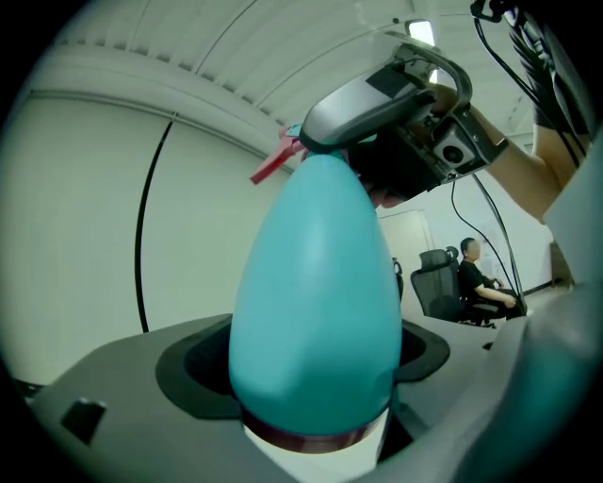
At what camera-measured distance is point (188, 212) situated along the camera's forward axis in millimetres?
876

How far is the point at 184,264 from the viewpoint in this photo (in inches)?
31.54

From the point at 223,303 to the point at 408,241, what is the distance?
2.363 m

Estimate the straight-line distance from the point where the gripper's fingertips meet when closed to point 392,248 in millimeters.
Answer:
2239

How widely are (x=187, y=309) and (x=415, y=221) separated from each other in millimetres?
2792

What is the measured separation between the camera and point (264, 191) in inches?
60.66

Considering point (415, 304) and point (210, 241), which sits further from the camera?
point (415, 304)

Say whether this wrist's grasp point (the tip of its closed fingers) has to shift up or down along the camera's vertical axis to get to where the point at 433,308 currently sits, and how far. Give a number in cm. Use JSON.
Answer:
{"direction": "down", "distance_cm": 52.6}

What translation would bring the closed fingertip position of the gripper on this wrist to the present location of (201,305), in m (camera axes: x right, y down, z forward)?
(-0.758, 0.395, 0.721)

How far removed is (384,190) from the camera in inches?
4.63

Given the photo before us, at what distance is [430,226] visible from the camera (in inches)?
71.21

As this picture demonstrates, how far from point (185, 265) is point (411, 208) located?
2944 mm

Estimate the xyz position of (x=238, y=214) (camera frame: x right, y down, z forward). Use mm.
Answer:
(-627, -255, 1233)

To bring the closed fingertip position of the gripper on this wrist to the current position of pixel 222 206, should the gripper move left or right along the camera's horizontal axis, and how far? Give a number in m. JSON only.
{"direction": "left", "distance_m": 0.734}

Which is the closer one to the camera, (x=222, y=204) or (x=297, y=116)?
(x=222, y=204)

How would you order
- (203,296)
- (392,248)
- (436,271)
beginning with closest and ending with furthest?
(203,296)
(436,271)
(392,248)

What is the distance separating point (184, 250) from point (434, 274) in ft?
6.741

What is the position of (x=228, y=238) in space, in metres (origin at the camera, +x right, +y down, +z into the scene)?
(-0.661, -0.033, 1.117)

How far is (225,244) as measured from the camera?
1.086 meters

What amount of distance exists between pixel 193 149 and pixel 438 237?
124.88 inches

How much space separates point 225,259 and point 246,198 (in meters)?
0.641

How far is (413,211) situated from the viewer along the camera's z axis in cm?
188.8

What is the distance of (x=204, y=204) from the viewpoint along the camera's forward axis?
38.86 inches

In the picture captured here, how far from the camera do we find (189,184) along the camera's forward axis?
89.5 cm

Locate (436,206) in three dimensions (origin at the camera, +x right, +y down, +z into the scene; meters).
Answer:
(2.090, -0.581, 1.790)

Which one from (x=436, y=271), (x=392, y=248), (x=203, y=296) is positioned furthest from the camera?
(x=392, y=248)
